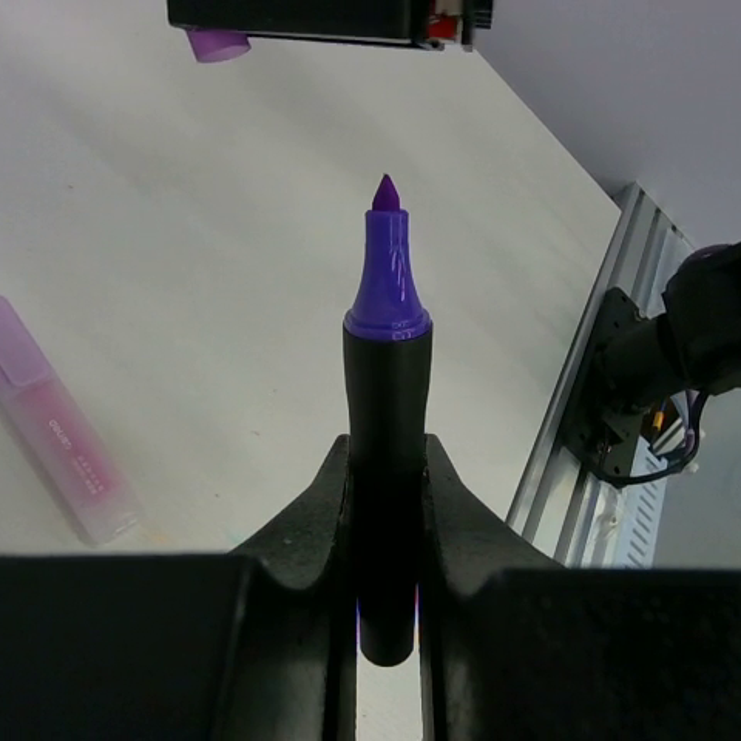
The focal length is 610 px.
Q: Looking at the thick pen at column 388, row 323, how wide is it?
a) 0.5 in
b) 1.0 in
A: a) 0.5 in
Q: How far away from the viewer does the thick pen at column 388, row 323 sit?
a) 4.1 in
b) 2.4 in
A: a) 4.1 in
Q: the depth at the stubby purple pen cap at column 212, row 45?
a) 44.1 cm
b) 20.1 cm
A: b) 20.1 cm
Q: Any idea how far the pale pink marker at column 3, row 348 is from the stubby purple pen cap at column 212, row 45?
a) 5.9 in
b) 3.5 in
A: a) 5.9 in
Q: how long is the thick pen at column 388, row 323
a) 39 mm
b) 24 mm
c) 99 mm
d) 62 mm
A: c) 99 mm
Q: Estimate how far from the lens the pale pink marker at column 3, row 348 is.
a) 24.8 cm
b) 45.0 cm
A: a) 24.8 cm
